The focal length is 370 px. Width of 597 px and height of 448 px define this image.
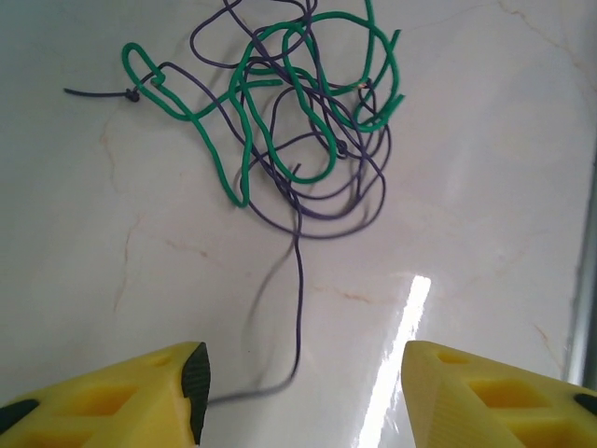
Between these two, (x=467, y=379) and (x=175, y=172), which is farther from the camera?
(x=175, y=172)

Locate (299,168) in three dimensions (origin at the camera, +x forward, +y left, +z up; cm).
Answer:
(19.3, 0.0, 2.9)

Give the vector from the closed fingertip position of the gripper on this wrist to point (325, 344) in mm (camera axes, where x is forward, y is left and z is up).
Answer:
(77, -11, -22)

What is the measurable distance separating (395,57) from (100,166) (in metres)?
0.18

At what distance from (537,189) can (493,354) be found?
10.4cm

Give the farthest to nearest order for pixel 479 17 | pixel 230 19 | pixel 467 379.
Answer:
pixel 479 17 > pixel 230 19 > pixel 467 379

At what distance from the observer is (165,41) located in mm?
199

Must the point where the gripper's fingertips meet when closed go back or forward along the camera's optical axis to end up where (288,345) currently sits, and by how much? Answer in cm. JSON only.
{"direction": "forward", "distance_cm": 7.4}

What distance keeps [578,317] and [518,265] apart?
4.3 centimetres

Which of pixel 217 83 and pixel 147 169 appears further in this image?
pixel 217 83

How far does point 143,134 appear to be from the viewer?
18.2 centimetres

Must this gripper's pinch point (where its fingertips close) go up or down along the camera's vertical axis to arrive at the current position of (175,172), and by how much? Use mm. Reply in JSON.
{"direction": "up", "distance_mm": 60}

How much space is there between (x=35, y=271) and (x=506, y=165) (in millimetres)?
253

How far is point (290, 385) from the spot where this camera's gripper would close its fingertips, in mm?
79

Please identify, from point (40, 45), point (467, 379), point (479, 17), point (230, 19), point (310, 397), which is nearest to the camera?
point (467, 379)

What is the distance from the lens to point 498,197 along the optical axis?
0.21m

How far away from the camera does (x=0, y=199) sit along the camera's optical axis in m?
0.16

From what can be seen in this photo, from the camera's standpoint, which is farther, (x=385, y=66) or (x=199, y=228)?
(x=385, y=66)

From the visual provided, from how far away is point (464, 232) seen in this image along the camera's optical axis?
20.1 centimetres

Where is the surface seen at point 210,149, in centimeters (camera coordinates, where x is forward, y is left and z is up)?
(18.5, 4.5, 3.7)

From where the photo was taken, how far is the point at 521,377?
70mm

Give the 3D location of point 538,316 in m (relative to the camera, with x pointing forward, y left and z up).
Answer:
(0.196, -0.129, -0.050)

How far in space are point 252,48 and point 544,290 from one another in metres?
0.21

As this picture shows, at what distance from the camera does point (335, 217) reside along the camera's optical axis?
0.621 feet

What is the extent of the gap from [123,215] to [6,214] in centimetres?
4.8

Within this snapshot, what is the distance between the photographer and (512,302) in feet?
0.64

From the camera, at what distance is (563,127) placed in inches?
9.38
